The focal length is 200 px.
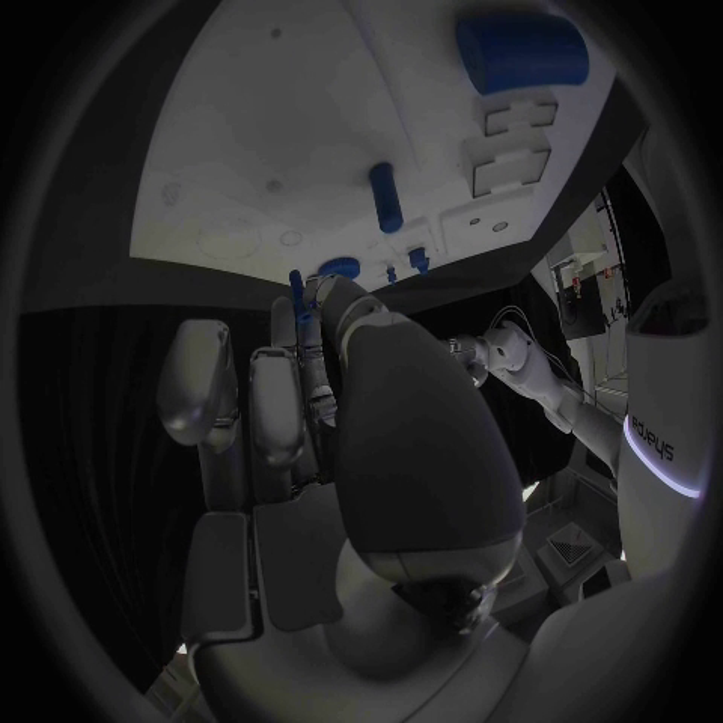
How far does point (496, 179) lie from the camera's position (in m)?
0.115

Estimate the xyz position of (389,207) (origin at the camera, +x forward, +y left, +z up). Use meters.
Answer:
(0.112, -0.021, 0.077)

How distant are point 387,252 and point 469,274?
0.283 m

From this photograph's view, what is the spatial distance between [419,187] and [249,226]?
0.154 m

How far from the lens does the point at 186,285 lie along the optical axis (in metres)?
0.196

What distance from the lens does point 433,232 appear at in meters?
0.221

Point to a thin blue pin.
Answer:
(300, 291)

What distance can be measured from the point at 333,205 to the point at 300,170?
0.044 m

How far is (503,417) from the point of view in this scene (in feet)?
3.560

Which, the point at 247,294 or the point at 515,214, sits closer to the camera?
the point at 515,214

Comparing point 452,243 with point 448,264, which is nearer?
point 452,243

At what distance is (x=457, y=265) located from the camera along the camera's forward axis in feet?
1.182

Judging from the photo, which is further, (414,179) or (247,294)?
(247,294)

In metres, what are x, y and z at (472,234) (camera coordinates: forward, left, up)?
(0.225, -0.155, 0.137)

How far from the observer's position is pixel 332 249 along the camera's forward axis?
22.6 cm

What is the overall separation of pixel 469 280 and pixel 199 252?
0.561 m

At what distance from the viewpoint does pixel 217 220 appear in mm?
128

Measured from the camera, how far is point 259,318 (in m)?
0.396
